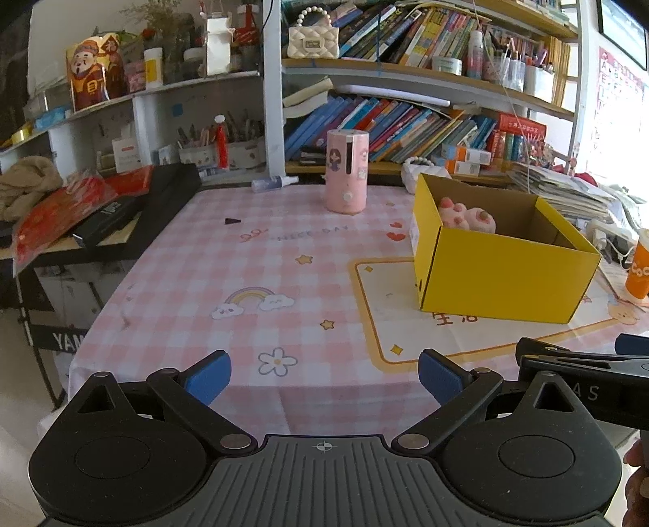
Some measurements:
<question>From the camera's point of view, is the pink plush toy seen at <466, 215> or point <277, 355> farther away?</question>
<answer>The pink plush toy seen at <466, 215>.</answer>
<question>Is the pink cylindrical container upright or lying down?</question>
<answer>It is standing upright.</answer>
<question>How far does the camera sit from the yellow cardboard box seen at <503, 275>, in centimetres?</question>
<answer>About 31.3 centimeters.</answer>
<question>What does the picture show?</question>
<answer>A black gripper faces a table with a pink checked cloth, holding a yellow box with a pink plush toy inside and a pink cylindrical container, with shelves of books behind.</answer>
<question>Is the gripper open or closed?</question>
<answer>The gripper is open.</answer>
<question>What is the direct line distance between the yellow cardboard box seen at <503, 275> and the pink plush toy seen at <466, 215>, in centimetres?</question>
<answer>About 15.9 centimeters.</answer>
<question>Looking at this photo, would you say the pink checked tablecloth seen at <243, 283> is nearer to the camera than the point seen at <273, 183>? Answer yes or no.</question>
<answer>Yes.</answer>
